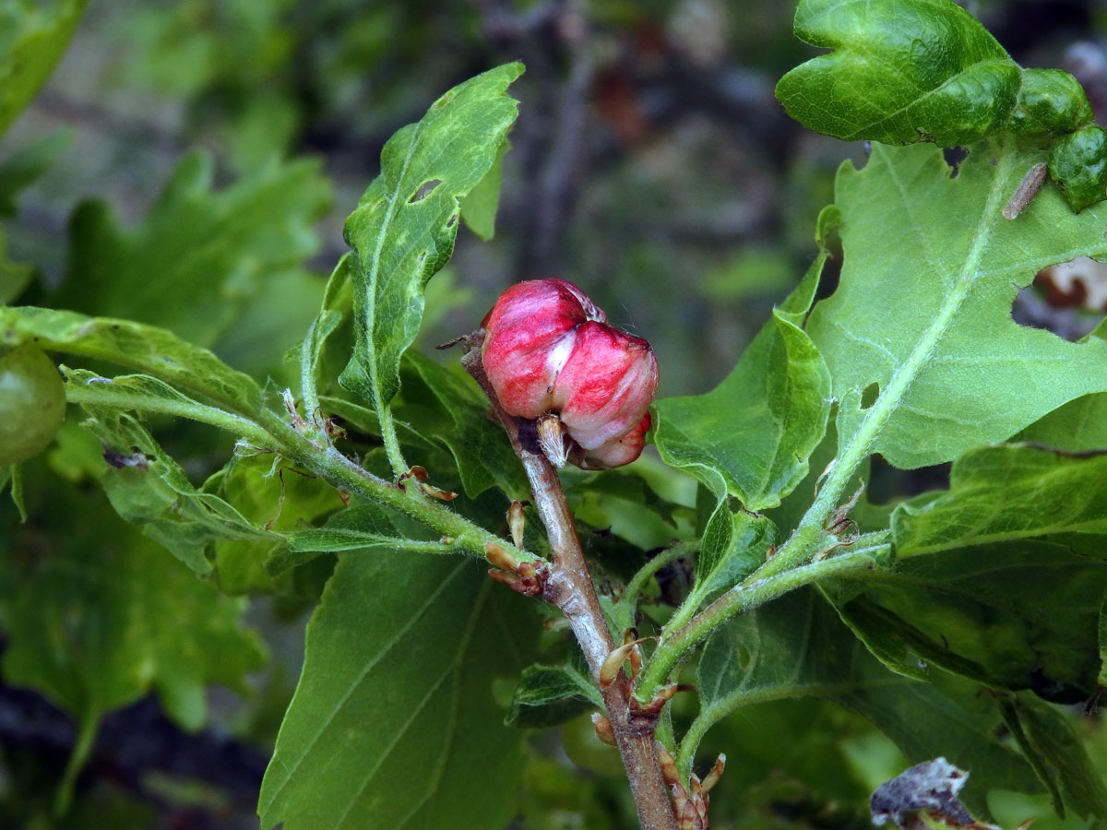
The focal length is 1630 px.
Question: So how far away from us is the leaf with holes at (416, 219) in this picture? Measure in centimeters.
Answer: Approx. 17.2 cm

